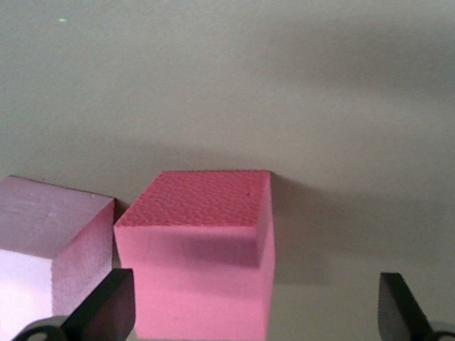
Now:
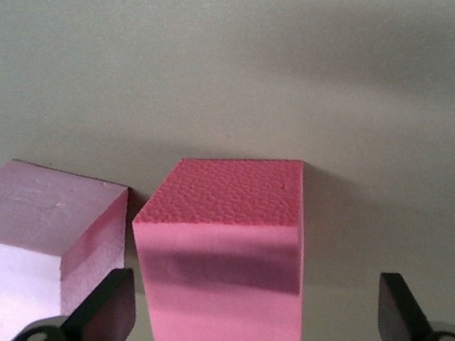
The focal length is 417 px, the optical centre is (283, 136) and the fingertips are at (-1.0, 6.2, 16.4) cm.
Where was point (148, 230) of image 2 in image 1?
[127, 232]
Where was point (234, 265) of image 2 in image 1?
[203, 262]
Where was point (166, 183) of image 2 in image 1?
[146, 193]
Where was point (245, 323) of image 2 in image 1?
[215, 315]
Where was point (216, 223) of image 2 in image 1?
[186, 225]
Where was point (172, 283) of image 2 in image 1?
[149, 280]
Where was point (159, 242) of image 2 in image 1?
[136, 243]
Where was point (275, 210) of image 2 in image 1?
[238, 213]
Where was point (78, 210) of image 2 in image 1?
[68, 219]
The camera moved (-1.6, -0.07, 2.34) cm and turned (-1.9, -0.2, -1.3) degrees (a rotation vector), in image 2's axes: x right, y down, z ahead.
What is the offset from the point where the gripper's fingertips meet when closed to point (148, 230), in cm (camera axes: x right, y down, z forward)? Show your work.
Same point in image 1: (127, 232)
Lens distortion: small
With the camera's turn undone = (127, 232) rotated by (1.9, 0.2, 1.3) degrees = (128, 214)
Parallax in x = 128 - 148 = -20 px
Pixels from centre = 128 - 283 = -155 px
Depth = (focal length × move right - pixels from centre × move ahead) / parallax = (417 × (-1.6) - (-155) × 2.34) / (-20) = (-667.2 - (-362.7)) / (-20) = -304.5 / (-20) = 15.2 cm
Right of the camera = (x - centre x) × depth / focal length = (148 - 283) × 15.2 / 417 = -4.9 cm
Down from the camera = (y - centre y) × depth / focal length = (230 - 136) × 15.2 / 417 = 3.4 cm
Offset = (right, down, depth) - fingertips = (-4.9, 3.4, 15.2) - (-1.0, 6.2, 16.4) = (-3.9, -2.8, -1.2) cm
Between the fingers? no
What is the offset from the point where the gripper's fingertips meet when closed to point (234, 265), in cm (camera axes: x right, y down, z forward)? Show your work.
Same point in image 1: (203, 262)
Lens distortion: small
With the camera's turn undone = (203, 262) rotated by (1.9, 0.2, 1.3) degrees = (203, 245)
Parallax in x = 203 - 234 = -31 px
Pixels from centre = 203 - 283 = -80 px
Depth = (focal length × move right - pixels from centre × move ahead) / parallax = (417 × (-1.6) - (-80) × 2.34) / (-31) = (-667.2 - (-187.2)) / (-31) = -480 / (-31) = 15.5 cm
Right of the camera = (x - centre x) × depth / focal length = (234 - 283) × 15.5 / 417 = -1.8 cm
Down from the camera = (y - centre y) × depth / focal length = (265 - 136) × 15.5 / 417 = 4.8 cm
Offset = (right, down, depth) - fingertips = (-1.8, 4.8, 15.5) - (-1.0, 6.2, 16.4) = (-0.8, -1.4, -0.9) cm
Between the fingers? maybe
